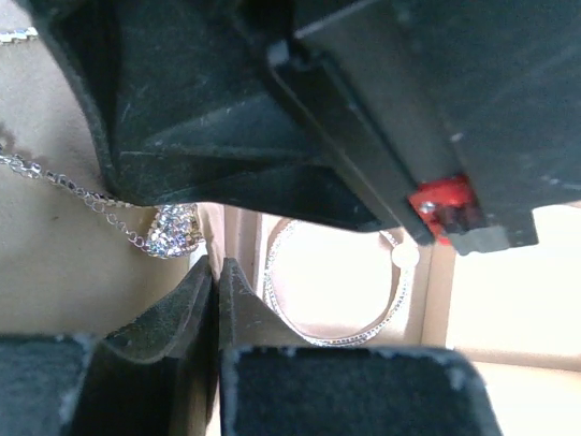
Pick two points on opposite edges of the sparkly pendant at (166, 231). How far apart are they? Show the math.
Actual size ≈ 1.6 cm
Opposite edges: (148, 233), (198, 229)
Apparent size = √((198 − 148)² + (233 − 229)²) = 50 px
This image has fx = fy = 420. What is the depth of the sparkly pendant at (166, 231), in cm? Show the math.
Distance from the camera = focal length × actual size / apparent size = 420 × 1.6 / 50 = 13.4 cm
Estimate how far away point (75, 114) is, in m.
0.101
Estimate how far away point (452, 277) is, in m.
0.181
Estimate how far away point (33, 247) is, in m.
0.092
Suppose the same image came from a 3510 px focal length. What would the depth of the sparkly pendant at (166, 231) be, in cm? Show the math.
Distance from the camera = focal length × actual size / apparent size = 3510 × 1.6 / 50 = 112.3 cm
